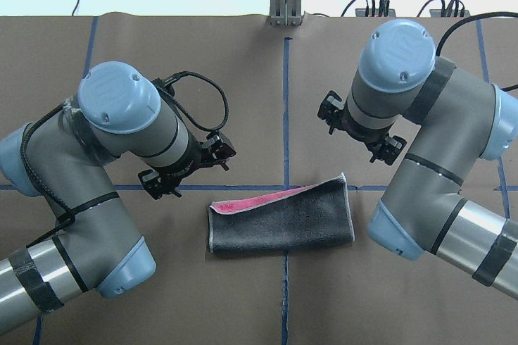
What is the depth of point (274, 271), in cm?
83.9
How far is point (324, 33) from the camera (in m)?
1.02
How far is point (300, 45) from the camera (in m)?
1.02
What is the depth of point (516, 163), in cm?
92.1
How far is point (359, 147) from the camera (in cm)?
92.9
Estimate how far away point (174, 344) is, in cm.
79.5
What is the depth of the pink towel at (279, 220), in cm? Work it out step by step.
Actual size ≈ 10.8 cm
Opposite edges: (275, 191), (283, 250)
Apparent size = √((283 - 275)² + (250 - 191)²) = 60 px
Focal length ≈ 490 px
Depth = focal length · actual size / apparent size = 490 · 10.8 / 60 = 88.2 cm
